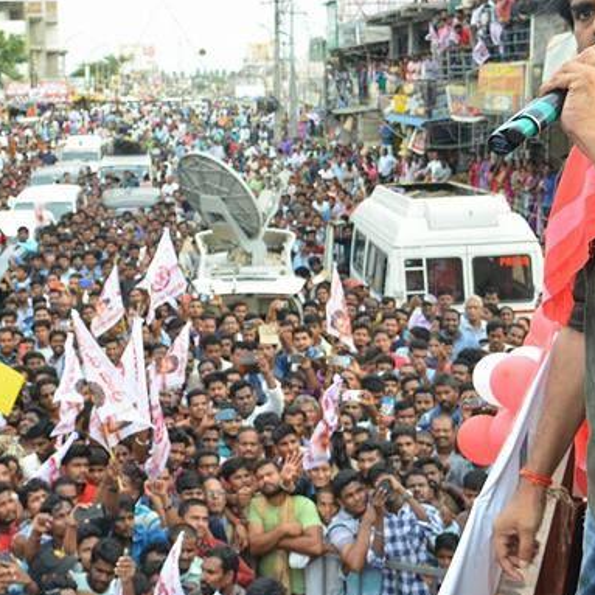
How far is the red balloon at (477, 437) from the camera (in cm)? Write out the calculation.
Edge pixels: (480, 414), (480, 467)
Real size ≈ 21.5 cm
Apparent size = 467 − 414 = 53 px
Focal length ≈ 1080 px
Depth = focal length × real size / apparent size = 1080 × 21.5 / 53 = 438.1 cm
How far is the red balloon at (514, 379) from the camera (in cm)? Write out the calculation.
Edge pixels: (521, 353), (499, 407)
Real size ≈ 20.3 cm
Apparent size = √((521 − 499)² + (407 − 353)²) = 58 px
Depth = focal length × real size / apparent size = 1080 × 20.3 / 58 = 378.0 cm
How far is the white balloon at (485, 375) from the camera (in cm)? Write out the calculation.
Edge pixels: (498, 352), (491, 405)
Real size ≈ 21.1 cm
Apparent size = √((498 − 491)² + (405 − 352)²) = 53 px
Depth = focal length × real size / apparent size = 1080 × 21.1 / 53 = 430.0 cm
